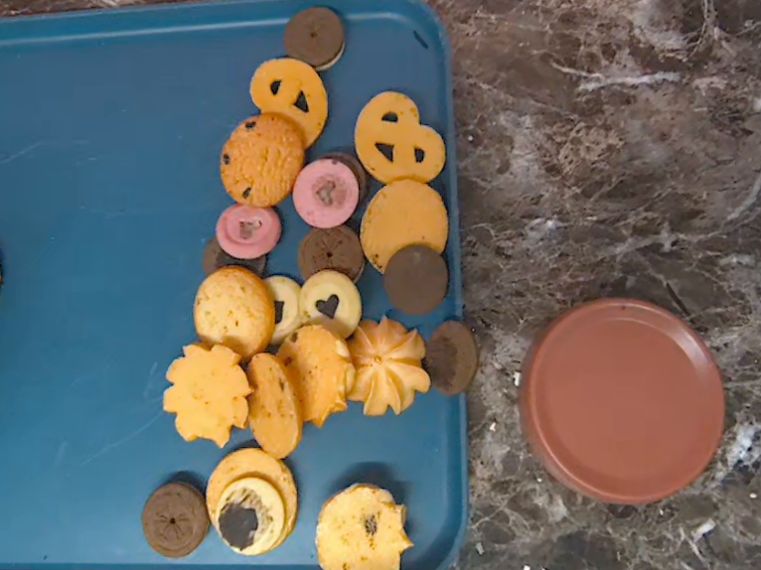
Operator: To put the terracotta lid near <620, 398> dead centre, is aiming the camera a bit more to the left the correct fix?
Robot: no
Operator: The blue tray near <57, 125> sits toward which compass direction, west or east, if this photo was taken with the camera level and looking north?
Robot: west
Operator: If only the left half of the picture were blacked out, would the blue tray near <57, 125> be mostly blacked out too?
Robot: yes
